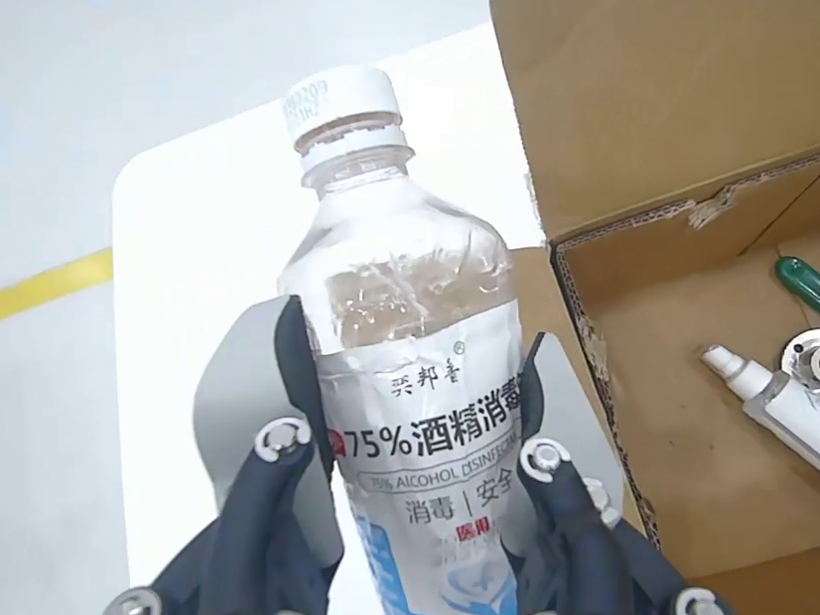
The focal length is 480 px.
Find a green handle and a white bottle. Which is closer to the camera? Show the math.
Green handle: at (794, 273), depth ≈ 34.9 cm
White bottle: at (812, 429), depth ≈ 30.9 cm
Compare the depths: 30.9 < 34.9
Closer to the camera: white bottle
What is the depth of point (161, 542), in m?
0.453
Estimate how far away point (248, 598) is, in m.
0.066
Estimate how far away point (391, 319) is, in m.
0.108
